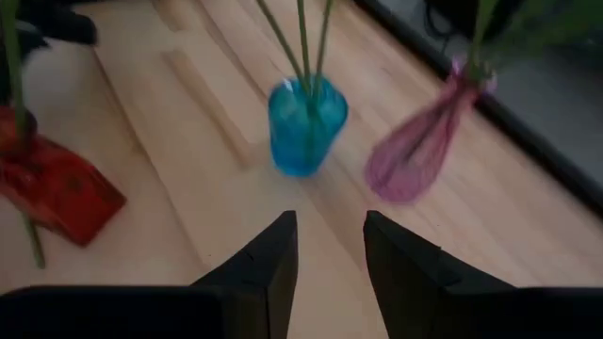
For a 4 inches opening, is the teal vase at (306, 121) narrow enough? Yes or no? yes
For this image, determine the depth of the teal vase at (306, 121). about 25.1 centimeters
